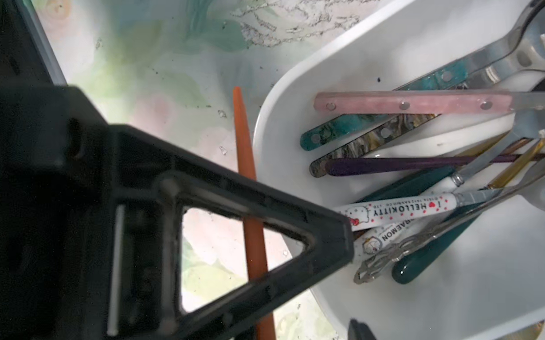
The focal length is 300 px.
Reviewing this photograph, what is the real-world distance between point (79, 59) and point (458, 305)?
0.330 metres

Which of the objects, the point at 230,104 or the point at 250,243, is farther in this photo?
the point at 230,104

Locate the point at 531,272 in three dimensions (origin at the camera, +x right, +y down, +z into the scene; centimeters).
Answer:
(15.3, 5.7, 16.6)

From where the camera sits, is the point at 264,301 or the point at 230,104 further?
the point at 230,104

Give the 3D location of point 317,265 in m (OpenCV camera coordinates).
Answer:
(0.016, 0.030, 0.101)

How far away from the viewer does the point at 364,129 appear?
0.202 meters

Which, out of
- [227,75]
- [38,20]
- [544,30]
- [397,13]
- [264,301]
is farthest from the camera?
[38,20]

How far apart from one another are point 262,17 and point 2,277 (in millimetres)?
207

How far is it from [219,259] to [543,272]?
0.710 feet

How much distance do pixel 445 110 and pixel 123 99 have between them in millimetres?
241

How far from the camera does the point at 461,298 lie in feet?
0.594

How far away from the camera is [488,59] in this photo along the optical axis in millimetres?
177

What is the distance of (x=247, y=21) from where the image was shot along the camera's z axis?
22.3 cm

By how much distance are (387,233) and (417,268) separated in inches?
1.49

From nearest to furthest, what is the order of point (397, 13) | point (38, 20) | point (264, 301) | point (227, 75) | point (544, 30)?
point (264, 301) < point (397, 13) < point (544, 30) < point (227, 75) < point (38, 20)

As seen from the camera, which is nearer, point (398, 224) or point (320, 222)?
point (320, 222)

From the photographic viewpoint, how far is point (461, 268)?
19.8 centimetres

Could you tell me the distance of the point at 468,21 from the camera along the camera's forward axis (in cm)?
18.7

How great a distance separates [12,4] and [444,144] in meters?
0.350

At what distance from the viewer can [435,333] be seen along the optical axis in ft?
0.540

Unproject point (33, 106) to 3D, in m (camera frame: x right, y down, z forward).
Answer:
(-0.052, -0.013, 0.070)

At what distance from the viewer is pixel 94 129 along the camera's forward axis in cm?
7.6

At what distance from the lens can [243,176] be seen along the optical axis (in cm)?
9.3
